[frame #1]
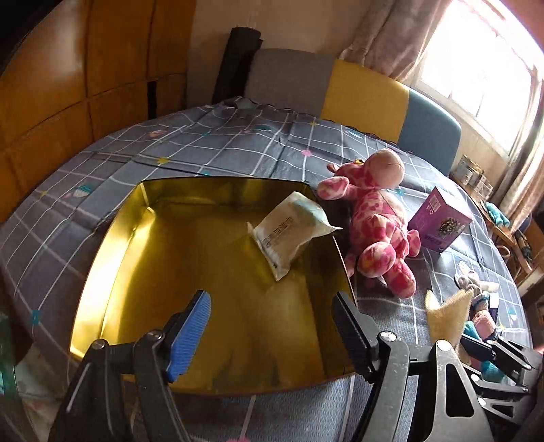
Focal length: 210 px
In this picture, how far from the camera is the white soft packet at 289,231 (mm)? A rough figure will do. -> 256 millimetres.
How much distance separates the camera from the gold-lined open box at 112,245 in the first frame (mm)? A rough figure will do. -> 212 millimetres.
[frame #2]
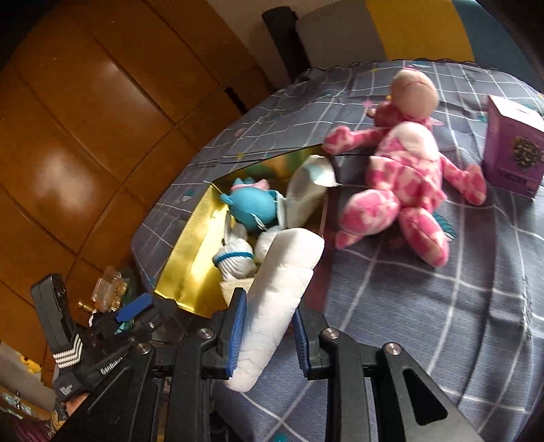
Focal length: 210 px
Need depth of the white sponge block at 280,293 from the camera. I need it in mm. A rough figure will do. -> 95 millimetres.
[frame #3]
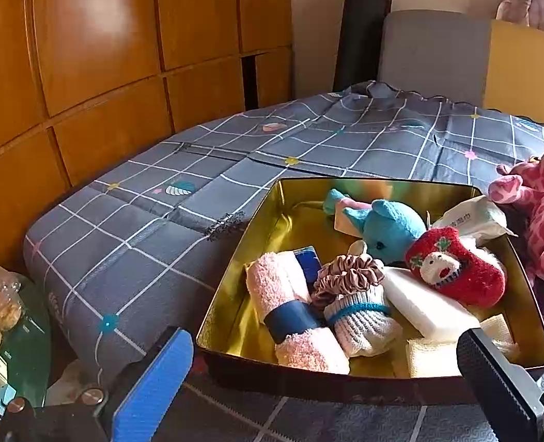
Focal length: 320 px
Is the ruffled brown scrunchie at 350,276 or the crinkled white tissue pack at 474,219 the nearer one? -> The ruffled brown scrunchie.
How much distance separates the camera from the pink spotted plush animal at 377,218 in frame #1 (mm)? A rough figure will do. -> 242 millimetres.
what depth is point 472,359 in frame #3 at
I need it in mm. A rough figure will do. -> 81 millimetres.
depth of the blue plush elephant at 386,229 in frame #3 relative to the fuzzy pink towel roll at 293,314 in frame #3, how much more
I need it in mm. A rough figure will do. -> 50 millimetres.
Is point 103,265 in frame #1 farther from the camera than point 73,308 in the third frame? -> No.
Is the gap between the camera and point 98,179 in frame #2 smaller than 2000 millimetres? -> Yes.
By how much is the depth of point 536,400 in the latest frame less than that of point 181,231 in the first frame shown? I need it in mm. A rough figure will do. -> 234 millimetres.
